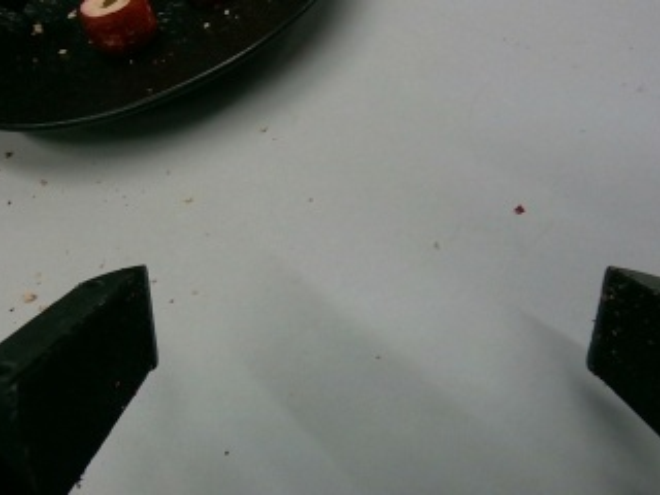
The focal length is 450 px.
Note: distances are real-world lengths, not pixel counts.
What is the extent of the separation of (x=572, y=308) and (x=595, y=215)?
3.0 centimetres

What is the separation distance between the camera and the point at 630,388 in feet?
0.253

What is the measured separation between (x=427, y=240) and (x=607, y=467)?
0.068 metres

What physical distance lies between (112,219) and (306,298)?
83 mm

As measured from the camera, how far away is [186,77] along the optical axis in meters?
0.161

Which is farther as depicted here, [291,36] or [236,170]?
[291,36]

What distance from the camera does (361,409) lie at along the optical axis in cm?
10.9

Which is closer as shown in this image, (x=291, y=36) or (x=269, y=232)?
(x=269, y=232)

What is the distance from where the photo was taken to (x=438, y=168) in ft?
0.476

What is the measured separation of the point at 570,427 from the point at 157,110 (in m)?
0.186

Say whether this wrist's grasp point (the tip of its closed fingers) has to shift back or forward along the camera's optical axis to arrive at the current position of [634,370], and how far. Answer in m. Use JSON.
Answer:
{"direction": "back", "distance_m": 0.037}

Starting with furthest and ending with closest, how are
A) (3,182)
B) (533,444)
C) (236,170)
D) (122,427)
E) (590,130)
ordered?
(3,182), (236,170), (590,130), (122,427), (533,444)

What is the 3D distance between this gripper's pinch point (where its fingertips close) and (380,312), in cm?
1.6

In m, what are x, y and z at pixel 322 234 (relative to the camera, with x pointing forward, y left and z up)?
(0.140, 0.002, 0.004)

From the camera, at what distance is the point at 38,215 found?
17.0cm

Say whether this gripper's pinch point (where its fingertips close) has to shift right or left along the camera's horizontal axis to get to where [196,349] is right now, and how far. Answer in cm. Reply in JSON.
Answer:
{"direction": "left", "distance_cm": 4.6}

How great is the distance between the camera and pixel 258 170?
16.0 cm

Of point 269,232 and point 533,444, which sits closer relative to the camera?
point 533,444

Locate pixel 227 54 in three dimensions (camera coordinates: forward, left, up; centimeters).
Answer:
(16.6, 3.8, 7.2)

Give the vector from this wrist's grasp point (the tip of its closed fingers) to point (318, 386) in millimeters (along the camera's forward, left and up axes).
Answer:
(2, 11, -29)

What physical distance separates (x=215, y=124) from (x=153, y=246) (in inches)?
2.27

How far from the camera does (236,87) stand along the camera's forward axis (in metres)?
0.189

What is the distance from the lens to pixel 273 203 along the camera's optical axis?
0.494 ft

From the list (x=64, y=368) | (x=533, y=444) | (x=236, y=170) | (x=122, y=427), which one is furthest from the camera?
(x=236, y=170)

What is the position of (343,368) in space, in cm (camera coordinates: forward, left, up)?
(11.5, -0.3, -3.1)

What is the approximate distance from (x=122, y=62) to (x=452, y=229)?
0.164m

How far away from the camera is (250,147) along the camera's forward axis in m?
0.168
